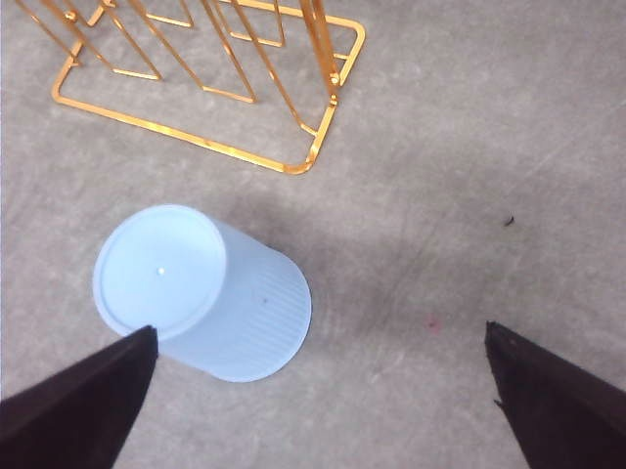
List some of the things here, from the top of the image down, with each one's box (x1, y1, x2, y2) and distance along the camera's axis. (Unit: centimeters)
- gold wire rack: [15, 0, 365, 174]; 35.4 cm
- light blue plastic cup: [93, 205, 311, 382]; 17.3 cm

